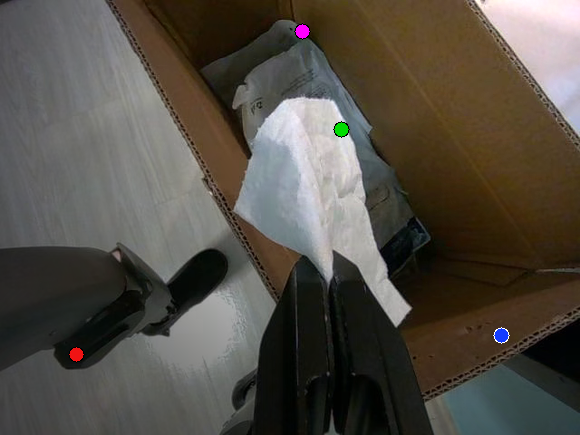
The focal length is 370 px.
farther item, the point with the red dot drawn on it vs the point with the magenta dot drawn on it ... the point with the magenta dot drawn on it
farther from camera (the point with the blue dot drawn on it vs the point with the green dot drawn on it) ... the point with the blue dot drawn on it
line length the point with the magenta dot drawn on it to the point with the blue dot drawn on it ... 0.436 m
